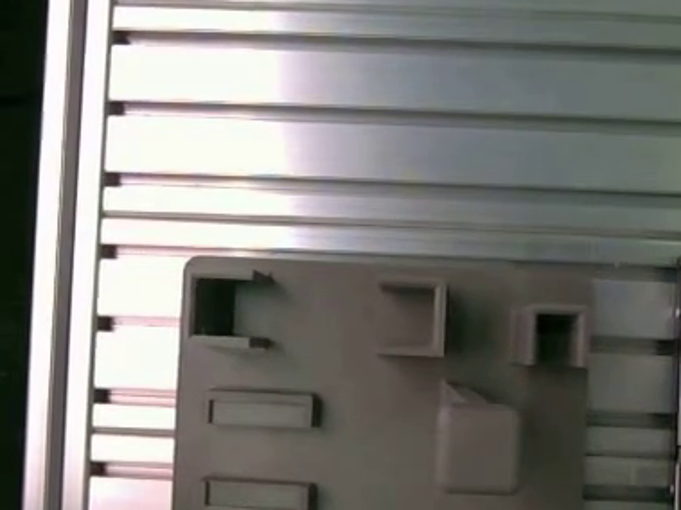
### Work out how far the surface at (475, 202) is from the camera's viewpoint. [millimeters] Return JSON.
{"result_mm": 387}

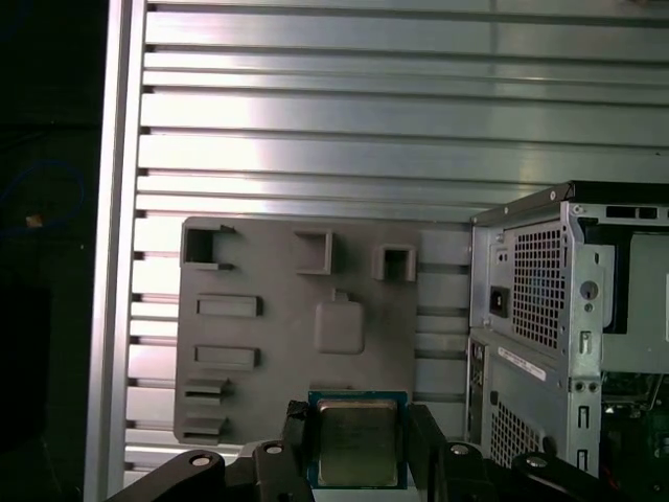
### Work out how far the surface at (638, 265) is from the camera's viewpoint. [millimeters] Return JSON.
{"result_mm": 224}

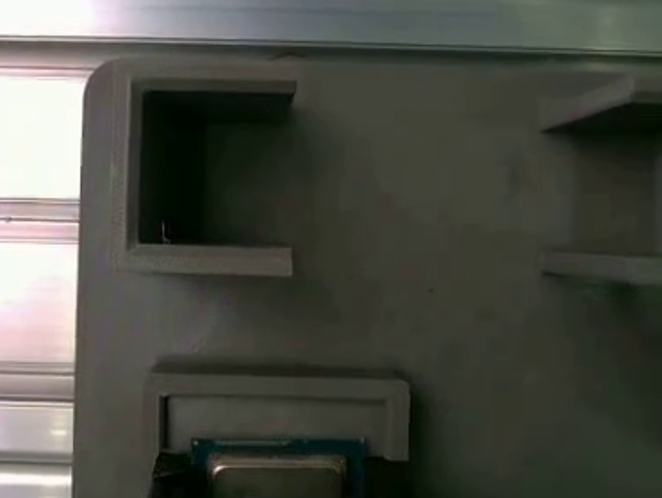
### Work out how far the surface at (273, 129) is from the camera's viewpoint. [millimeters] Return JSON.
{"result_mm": 164}

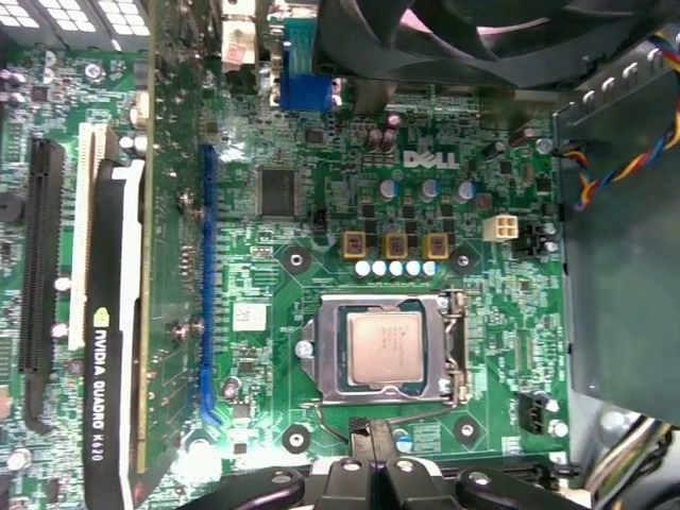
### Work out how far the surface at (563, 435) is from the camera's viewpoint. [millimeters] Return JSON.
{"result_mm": 189}

